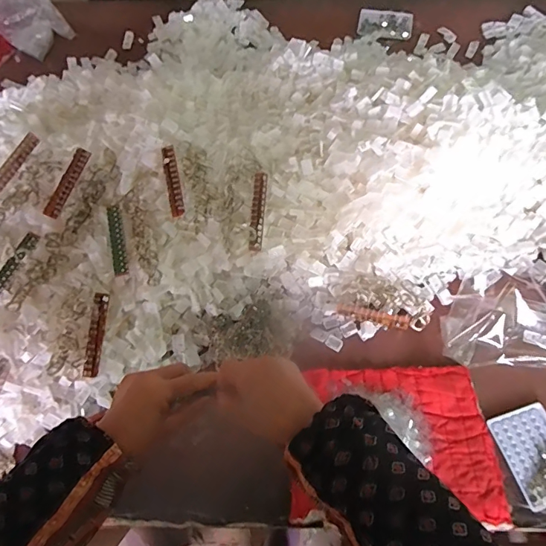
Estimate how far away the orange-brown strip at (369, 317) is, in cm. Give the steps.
Endpoints: (336, 309), (409, 324)
True span: about 12.4 cm
Apparent span = sqrt((409 - 336)^2 + (324 - 309)^2) = 75 px
Focal length: about 440 px
Distance from the camera = focal length * true span / apparent span = 440 * 12.4 / 75 = 72.7 cm
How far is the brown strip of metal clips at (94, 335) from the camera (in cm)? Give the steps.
Endpoints: (103, 293), (89, 377)
True span: about 12.8 cm
Apparent span = sqrt((103 - 89)^2 + (377 - 293)^2) = 85 px
Distance from the camera = focal length * true span / apparent span = 440 * 12.8 / 85 = 66.3 cm
